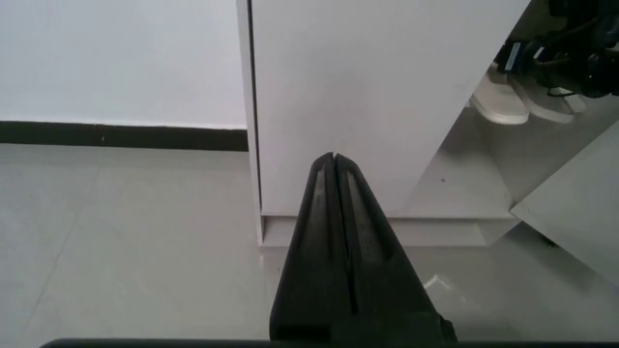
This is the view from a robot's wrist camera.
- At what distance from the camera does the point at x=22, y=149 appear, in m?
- About 0.773 metres
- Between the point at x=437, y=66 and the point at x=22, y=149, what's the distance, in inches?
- About 37.4 inches
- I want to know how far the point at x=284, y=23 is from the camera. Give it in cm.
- About 30.9 centimetres
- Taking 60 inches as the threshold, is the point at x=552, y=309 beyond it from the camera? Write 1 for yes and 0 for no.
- 0
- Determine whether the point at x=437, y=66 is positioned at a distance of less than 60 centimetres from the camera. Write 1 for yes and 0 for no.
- 1
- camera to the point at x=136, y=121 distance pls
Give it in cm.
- About 75.1 centimetres
